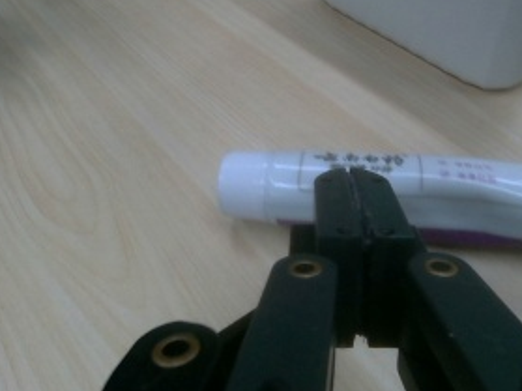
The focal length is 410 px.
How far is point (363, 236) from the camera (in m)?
0.080
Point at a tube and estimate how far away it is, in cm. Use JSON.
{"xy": [496, 199], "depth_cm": 14.2}
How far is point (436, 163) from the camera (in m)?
0.150
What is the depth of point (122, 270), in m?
0.166
